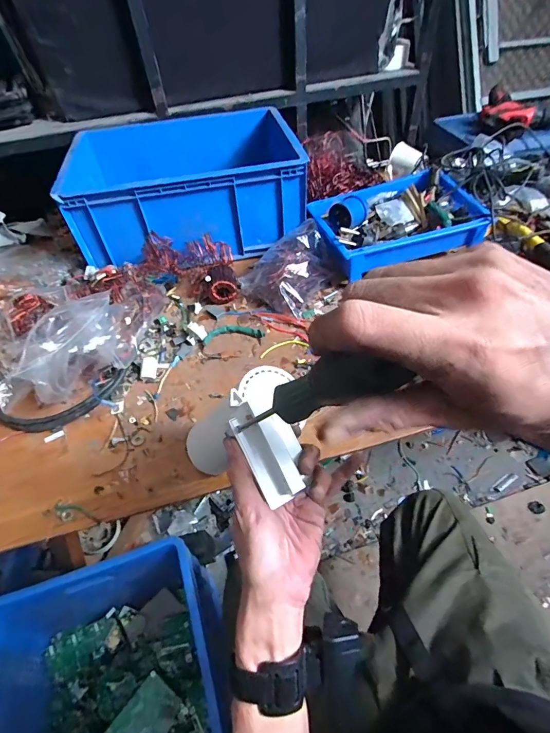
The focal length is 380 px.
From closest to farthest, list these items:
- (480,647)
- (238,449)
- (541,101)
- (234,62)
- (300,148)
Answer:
1. (238,449)
2. (480,647)
3. (300,148)
4. (234,62)
5. (541,101)

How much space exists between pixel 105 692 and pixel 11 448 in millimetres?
653

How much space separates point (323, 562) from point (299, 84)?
131.5 cm

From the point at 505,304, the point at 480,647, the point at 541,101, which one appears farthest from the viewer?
the point at 541,101

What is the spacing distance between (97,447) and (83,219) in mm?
441

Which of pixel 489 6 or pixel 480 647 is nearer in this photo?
pixel 480 647

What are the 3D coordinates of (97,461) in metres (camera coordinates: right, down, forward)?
(-0.255, 0.137, 0.543)

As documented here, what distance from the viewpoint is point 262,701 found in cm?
28.3

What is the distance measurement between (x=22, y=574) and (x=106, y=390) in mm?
856

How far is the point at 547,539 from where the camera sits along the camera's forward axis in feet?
3.55

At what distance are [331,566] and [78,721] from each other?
66.3 cm

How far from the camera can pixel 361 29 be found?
0.98m

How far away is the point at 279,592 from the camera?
295mm

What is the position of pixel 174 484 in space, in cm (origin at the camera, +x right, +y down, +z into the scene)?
(-13.8, 16.3, 51.8)

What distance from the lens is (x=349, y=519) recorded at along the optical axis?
1.17 meters

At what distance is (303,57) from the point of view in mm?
961

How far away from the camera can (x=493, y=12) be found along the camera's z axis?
5.154ft

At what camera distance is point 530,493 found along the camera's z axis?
45.42 inches

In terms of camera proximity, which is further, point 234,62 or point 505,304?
point 234,62

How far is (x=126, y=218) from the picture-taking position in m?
0.73

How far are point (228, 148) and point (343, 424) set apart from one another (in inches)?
39.84

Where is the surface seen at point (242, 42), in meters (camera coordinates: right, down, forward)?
(-0.076, -0.769, 0.896)

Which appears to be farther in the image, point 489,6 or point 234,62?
point 489,6
